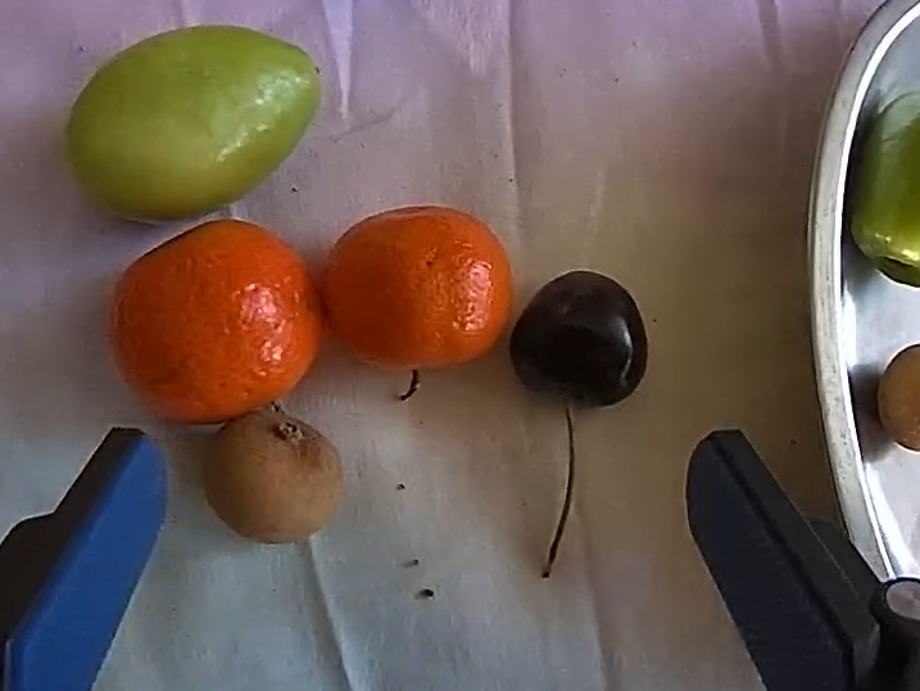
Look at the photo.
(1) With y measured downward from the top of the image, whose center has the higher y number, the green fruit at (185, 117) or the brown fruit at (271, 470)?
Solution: The brown fruit.
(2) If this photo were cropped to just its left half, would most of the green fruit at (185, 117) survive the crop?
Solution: Yes.
